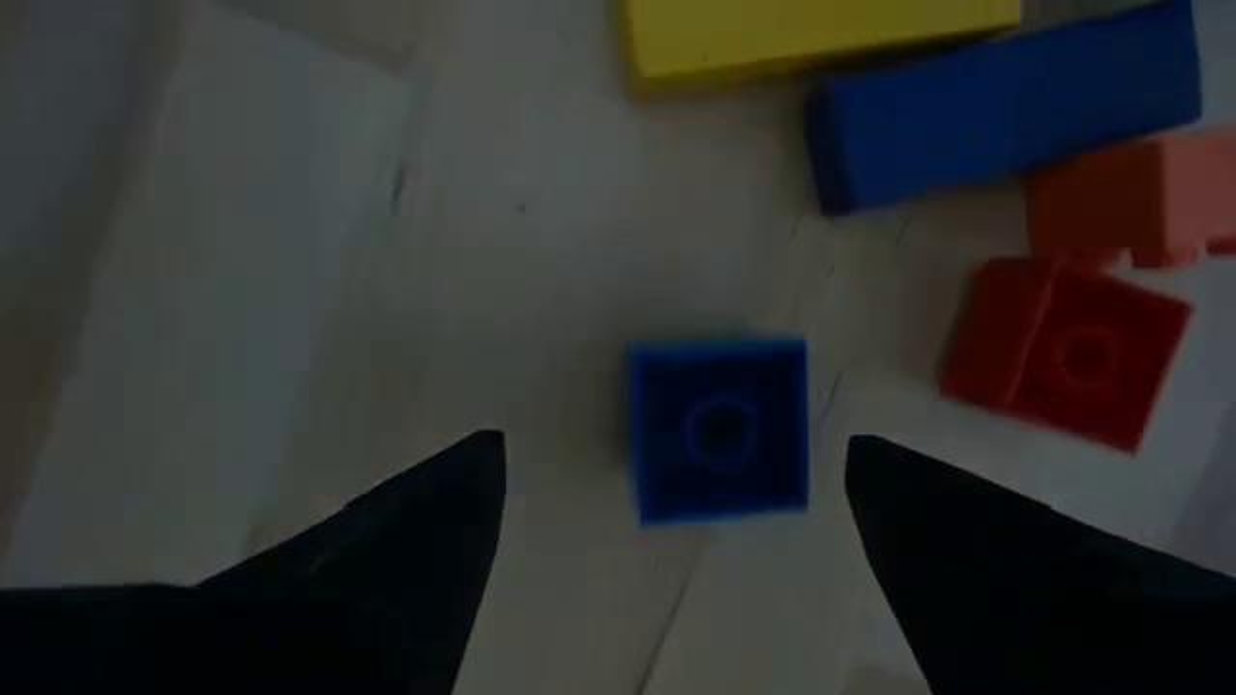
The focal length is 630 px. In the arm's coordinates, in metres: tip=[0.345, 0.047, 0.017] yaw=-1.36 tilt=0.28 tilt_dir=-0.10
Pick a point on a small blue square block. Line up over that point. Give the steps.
Small blue square block: at (719, 429)
Spot straight below the gripper: (674, 444)
Offset right in the picture: about 0.009 m
Offset up in the picture: about 0.003 m
Picture right, in the arm's axes = (cos(yaw), sin(yaw)) = (cos(-1.36), sin(-1.36)) = (0.209, -0.978)
Picture up, in the arm's axes = (-sin(yaw), cos(yaw)) = (0.978, 0.209)
Move = offset right * picture right + offset up * picture up = 0.009 * (0.209, -0.978) + 0.003 * (0.978, 0.209) = (0.005, -0.008) m
Goal = tip + move = (0.345, 0.047) + (0.005, -0.008) = (0.350, 0.039) m
Length of the move = sqrt(0.005^2 + (-0.008)^2) = 0.009 m
Lined up to begin with (within 0.02 m)? 0.009 < 0.02, so yes
